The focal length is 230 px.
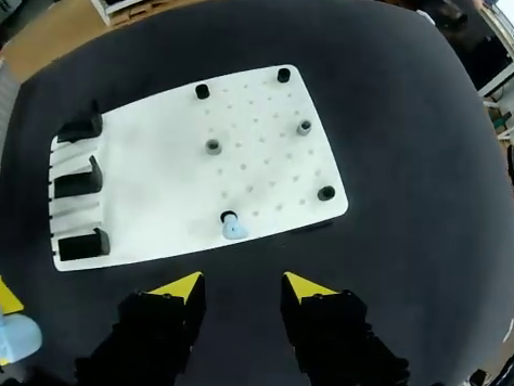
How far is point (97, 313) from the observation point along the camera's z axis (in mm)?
162

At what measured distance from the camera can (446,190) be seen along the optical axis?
0.196 m

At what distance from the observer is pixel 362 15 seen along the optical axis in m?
0.250

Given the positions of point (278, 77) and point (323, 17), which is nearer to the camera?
point (278, 77)

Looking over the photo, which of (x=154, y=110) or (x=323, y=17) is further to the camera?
(x=323, y=17)

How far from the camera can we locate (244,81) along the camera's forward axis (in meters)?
0.207

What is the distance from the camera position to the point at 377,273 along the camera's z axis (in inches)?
7.02

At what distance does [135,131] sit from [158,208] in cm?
8.2

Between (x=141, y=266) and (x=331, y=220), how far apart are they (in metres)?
0.168

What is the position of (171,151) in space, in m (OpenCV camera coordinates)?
(-0.075, -0.036, 0.190)

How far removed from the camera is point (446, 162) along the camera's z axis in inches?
7.98

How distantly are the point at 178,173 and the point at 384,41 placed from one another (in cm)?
32.4

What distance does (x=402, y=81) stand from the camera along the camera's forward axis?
0.223 metres

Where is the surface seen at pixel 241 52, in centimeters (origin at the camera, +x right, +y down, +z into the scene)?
(-1.7, -15.6, 22.1)

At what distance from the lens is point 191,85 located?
0.676 ft

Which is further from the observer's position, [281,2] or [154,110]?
[281,2]

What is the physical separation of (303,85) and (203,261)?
0.188 metres
